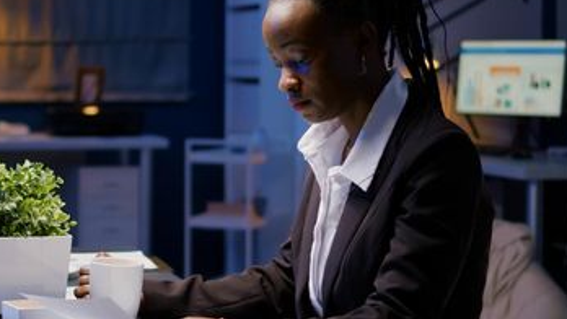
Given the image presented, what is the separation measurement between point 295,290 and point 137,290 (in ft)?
0.88

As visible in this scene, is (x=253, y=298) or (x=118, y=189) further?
(x=118, y=189)

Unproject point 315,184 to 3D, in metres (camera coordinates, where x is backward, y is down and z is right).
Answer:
(-2.30, 0.04, 0.05)

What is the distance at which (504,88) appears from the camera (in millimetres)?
6228

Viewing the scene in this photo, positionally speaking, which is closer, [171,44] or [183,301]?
[183,301]

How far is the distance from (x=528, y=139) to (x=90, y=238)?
207 centimetres

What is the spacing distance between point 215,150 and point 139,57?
0.90 meters

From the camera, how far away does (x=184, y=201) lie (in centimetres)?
740

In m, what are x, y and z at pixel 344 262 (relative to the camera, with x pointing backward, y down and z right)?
(-2.08, 0.15, 0.09)

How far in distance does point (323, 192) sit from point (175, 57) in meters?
5.69

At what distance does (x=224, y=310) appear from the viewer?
231cm

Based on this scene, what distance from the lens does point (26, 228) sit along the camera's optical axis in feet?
6.95

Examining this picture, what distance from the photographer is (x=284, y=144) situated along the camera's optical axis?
278 inches

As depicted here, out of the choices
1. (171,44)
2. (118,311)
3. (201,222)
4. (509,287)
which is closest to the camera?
(118,311)

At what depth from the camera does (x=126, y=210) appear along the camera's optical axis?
272 inches

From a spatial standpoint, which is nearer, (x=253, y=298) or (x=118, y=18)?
(x=253, y=298)

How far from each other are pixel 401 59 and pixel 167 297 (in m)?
0.51

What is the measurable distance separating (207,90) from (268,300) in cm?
560

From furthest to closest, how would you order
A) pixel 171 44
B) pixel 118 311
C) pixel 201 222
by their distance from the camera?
pixel 171 44
pixel 201 222
pixel 118 311

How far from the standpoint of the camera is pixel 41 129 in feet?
25.0

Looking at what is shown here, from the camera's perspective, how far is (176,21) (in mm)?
7813

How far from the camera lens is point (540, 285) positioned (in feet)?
15.4

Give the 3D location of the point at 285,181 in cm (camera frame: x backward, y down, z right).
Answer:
(-707, 11, 1)
